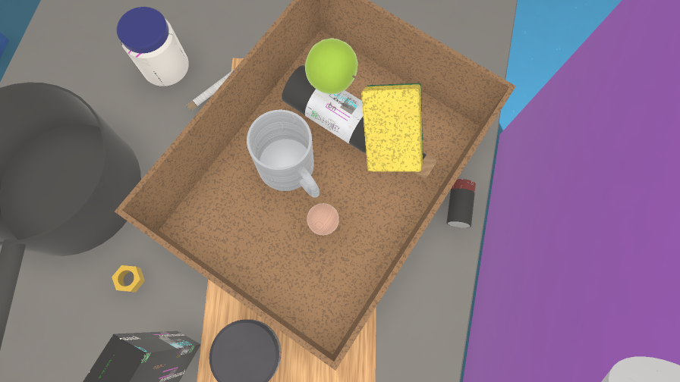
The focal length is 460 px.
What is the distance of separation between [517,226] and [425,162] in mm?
643

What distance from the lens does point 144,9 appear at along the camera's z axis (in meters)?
0.614

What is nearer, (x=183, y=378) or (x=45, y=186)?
(x=183, y=378)

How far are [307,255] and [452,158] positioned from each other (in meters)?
0.251

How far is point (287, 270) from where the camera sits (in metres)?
0.622

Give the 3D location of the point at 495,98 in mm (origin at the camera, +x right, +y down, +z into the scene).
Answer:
(205, -122, 612)

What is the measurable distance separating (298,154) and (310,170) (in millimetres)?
41

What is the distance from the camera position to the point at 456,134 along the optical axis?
2.241 ft

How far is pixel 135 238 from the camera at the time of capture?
632 millimetres

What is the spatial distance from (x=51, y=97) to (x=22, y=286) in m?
0.252

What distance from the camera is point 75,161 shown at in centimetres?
65.6

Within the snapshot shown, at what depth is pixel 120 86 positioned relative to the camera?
0.694 meters

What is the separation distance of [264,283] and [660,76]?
66.7cm

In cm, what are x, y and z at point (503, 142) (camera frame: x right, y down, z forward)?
(51.4, -15.4, 145.4)

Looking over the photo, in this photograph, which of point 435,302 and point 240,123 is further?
point 240,123

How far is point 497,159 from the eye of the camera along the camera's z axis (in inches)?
58.12

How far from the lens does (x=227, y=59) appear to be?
71.1 cm

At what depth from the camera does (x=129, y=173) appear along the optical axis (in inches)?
24.09

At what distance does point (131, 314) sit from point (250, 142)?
275mm

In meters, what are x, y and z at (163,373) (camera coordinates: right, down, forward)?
(-0.190, 0.196, 0.498)
